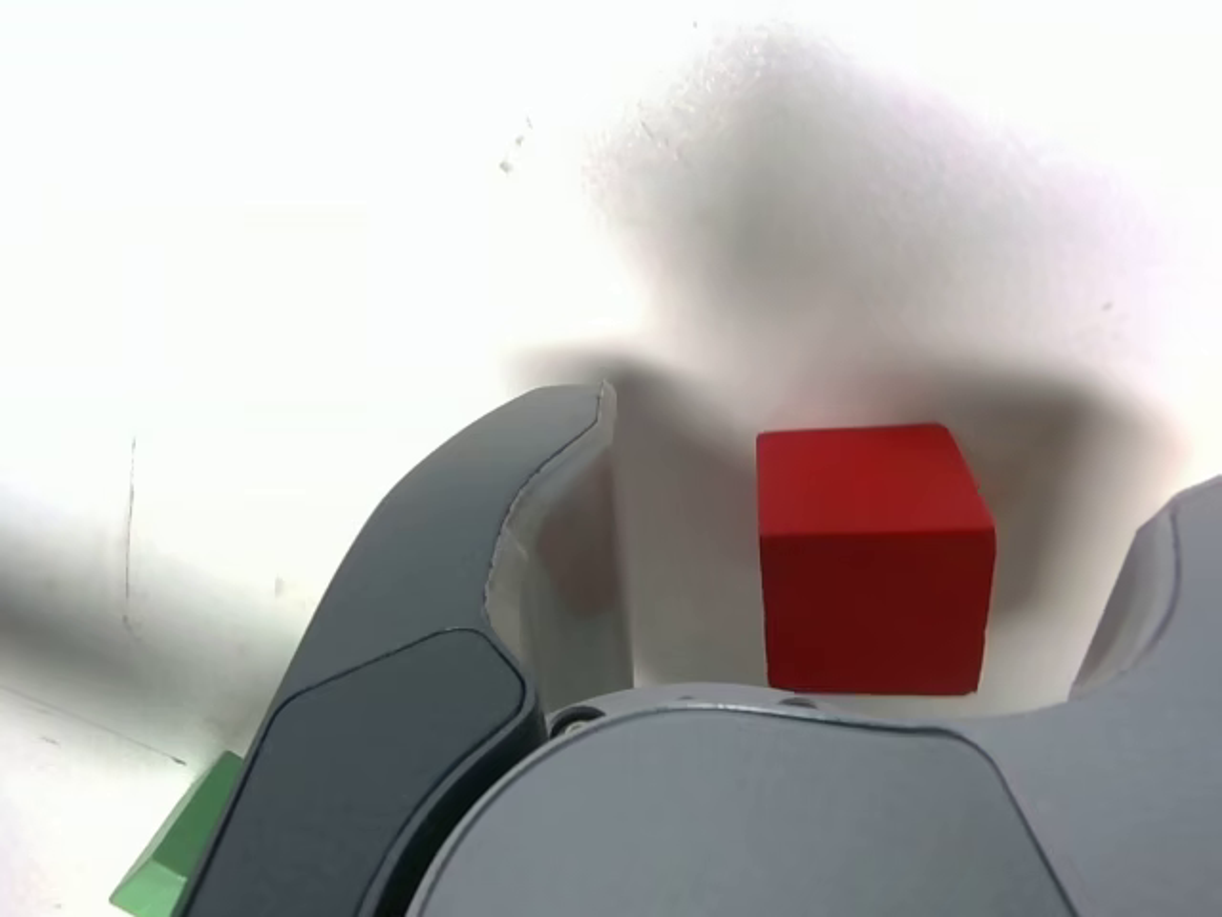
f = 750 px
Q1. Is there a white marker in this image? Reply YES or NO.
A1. NO

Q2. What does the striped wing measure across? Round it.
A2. There isn't a striped wing in this view.

